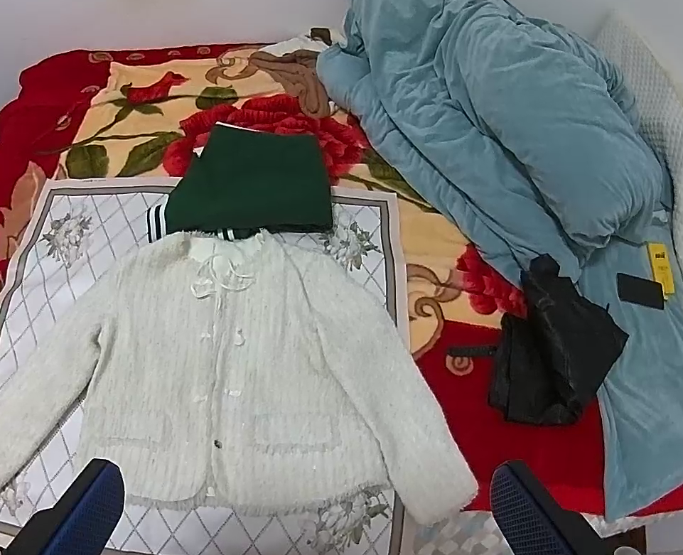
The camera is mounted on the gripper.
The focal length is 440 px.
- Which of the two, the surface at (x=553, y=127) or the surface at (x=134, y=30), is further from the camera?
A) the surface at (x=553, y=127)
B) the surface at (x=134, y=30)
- B
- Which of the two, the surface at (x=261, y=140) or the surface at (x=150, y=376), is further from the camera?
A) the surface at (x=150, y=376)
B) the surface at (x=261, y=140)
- B
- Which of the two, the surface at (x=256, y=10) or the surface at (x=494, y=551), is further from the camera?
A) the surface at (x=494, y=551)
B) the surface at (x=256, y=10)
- B
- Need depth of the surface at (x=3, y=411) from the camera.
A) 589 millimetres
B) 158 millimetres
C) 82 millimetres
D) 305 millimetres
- A
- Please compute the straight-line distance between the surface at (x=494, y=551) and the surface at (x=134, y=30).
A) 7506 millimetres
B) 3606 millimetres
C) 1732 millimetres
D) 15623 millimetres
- C
